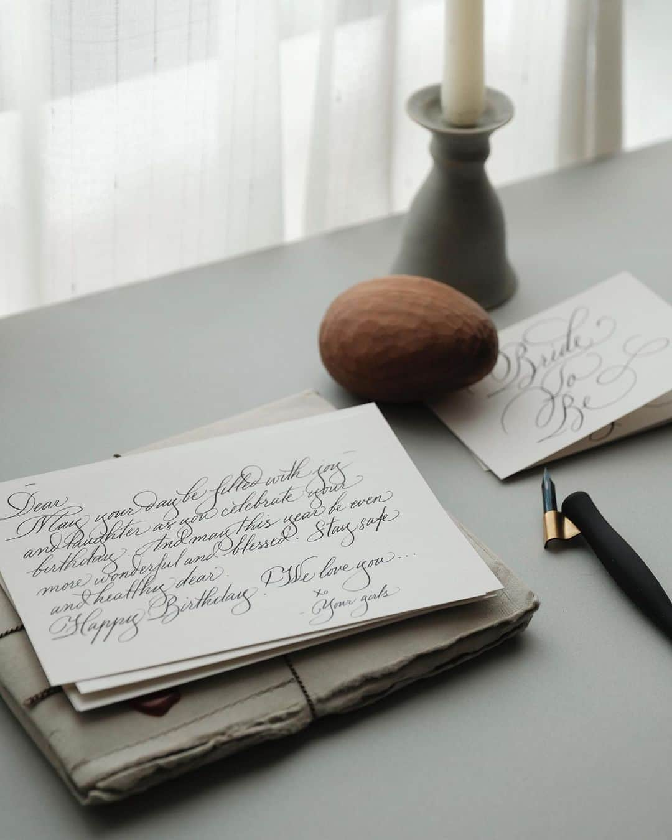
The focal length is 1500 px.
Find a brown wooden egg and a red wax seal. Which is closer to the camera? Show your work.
Brown wooden egg: pixel (407, 338), depth ≈ 62.5 cm
Red wax seal: pixel (156, 702), depth ≈ 51.2 cm
Compare the depths: 51.2 < 62.5
Closer: red wax seal
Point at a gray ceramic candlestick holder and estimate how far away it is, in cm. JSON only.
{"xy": [458, 206], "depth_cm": 69.5}
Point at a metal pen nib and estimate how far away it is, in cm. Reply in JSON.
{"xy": [554, 514], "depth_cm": 59.4}
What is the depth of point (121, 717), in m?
0.509
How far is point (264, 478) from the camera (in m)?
0.594
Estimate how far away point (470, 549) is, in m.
0.561
